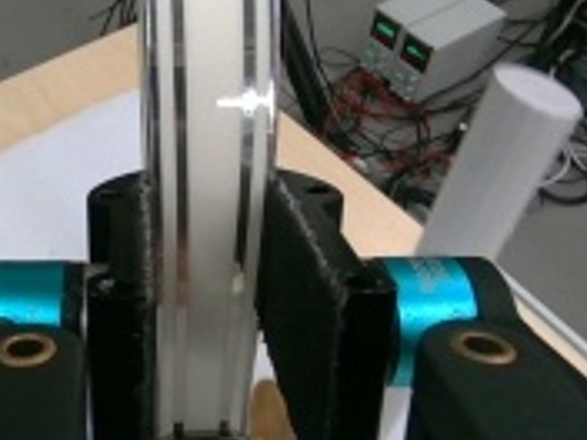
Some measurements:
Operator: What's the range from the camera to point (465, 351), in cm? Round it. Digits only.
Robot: 7
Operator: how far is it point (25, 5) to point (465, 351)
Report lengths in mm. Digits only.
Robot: 1782
